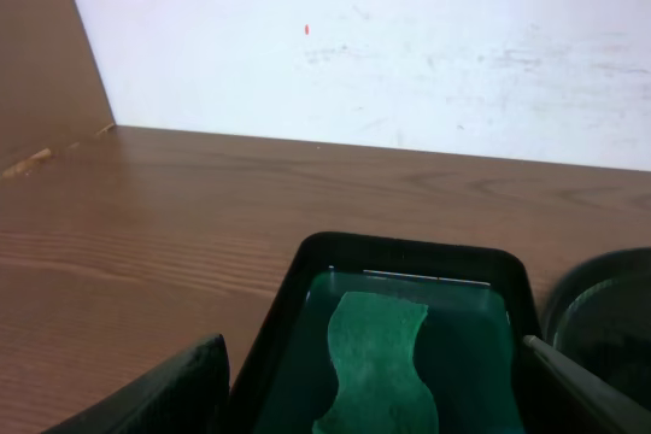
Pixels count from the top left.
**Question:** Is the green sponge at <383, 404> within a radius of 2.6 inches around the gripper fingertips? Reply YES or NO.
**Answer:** NO

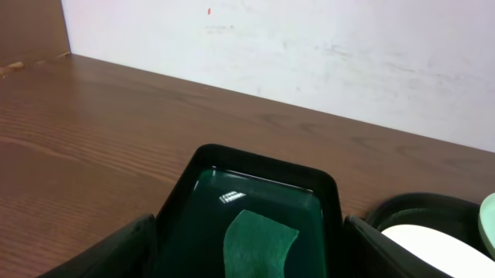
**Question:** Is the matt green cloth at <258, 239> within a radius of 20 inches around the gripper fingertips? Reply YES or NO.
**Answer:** YES

